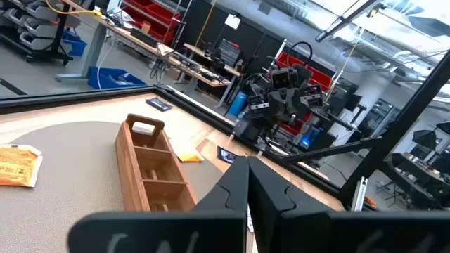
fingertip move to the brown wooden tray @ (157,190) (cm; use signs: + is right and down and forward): -10.2, 12.2, 15.6
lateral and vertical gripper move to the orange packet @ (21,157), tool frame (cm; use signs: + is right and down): -26.9, 7.6
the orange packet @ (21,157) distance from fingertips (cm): 31.9
